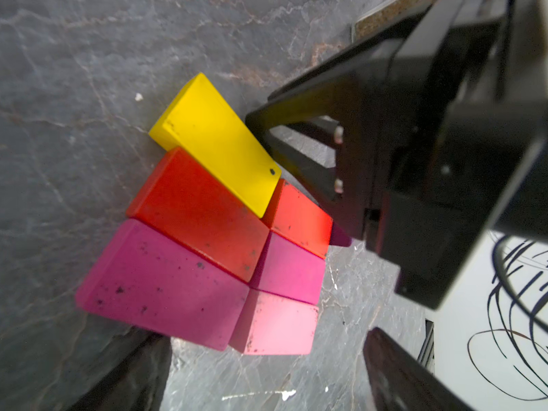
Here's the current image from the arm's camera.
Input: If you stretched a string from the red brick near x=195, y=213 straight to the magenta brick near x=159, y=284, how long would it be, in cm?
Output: about 2.7 centimeters
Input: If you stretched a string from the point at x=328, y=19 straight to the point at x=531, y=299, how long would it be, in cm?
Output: about 53.9 centimeters
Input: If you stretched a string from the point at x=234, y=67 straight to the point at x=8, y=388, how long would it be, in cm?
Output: about 14.5 centimeters
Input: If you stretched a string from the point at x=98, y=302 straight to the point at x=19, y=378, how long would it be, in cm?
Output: about 3.0 centimeters
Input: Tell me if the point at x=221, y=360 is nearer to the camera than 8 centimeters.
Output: no
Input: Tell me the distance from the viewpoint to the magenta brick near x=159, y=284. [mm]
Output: about 80 millimeters
